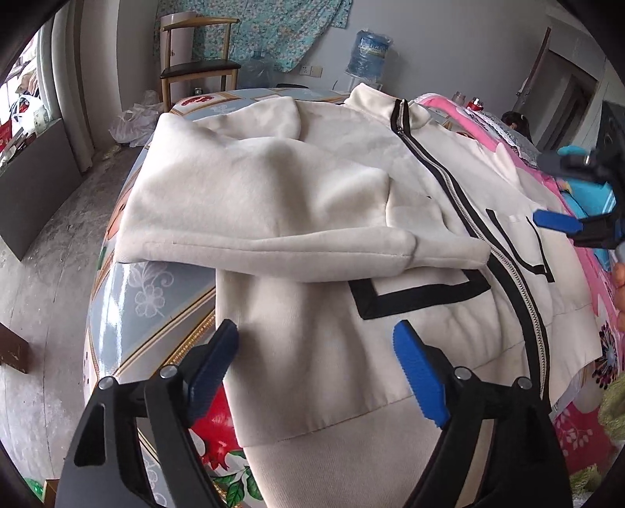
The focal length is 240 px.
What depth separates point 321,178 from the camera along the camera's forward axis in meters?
0.182

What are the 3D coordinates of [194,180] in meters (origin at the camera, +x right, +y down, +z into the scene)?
(-0.079, -0.055, 0.140)

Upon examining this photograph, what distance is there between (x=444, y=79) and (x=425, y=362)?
7.855 ft

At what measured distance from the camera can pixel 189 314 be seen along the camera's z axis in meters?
0.123

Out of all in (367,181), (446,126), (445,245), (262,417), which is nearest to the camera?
(262,417)

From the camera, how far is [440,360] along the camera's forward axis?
7.6 centimetres

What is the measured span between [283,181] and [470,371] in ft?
0.503

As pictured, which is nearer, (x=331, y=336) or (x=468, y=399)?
(x=468, y=399)

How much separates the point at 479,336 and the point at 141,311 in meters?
0.216

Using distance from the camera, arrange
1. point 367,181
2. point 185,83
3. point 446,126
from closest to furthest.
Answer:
point 367,181 < point 446,126 < point 185,83

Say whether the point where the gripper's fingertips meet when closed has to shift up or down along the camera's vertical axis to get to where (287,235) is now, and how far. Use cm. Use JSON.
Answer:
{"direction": "up", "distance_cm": 5.0}

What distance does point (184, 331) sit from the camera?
117mm

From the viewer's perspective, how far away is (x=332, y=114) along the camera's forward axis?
32.5cm

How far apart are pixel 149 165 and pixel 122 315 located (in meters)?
0.120

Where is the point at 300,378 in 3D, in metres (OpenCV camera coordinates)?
(-0.006, 0.055, 0.105)

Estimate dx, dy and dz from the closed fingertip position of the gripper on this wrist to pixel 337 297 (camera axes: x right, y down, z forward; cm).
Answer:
(1.5, -1.4, 1.0)

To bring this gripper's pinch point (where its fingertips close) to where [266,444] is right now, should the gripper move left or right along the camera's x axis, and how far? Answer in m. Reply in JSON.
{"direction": "left", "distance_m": 0.021}

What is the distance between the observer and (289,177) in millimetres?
166

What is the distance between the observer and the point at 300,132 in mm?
249

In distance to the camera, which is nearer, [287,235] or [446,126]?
[287,235]

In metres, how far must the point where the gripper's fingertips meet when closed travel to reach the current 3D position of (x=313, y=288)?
0.021

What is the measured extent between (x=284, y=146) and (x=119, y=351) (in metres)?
0.191

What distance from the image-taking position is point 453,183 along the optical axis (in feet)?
0.830

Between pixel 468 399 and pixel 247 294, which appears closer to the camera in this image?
pixel 468 399

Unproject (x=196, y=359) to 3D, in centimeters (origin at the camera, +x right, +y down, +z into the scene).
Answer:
(-4.2, 3.5, 7.5)

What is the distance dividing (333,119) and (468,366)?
0.347m

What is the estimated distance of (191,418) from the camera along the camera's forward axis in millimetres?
57
